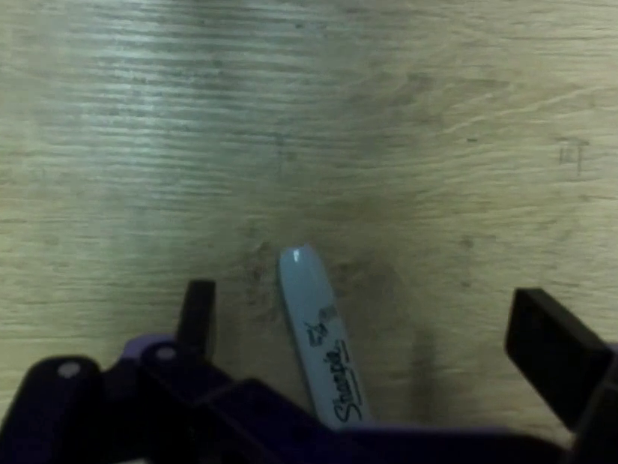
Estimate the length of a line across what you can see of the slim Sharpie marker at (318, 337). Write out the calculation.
Actual span ~ 2.1 cm
Endpoints: (295, 344), (345, 330)
Apparent span = sqrt((345 - 295)**2 + (344 - 330)**2) = 52 px
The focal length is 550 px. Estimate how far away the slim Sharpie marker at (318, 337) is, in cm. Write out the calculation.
Depth = focal length * actual span / apparent span = 550 * 2.1 / 52 = 22.2 cm
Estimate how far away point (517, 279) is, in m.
0.240
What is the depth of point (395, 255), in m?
0.235
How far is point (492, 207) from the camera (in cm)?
23.7
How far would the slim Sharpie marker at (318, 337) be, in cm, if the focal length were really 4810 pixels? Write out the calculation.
Depth = focal length * actual span / apparent span = 4810 * 2.1 / 52 = 194.2 cm
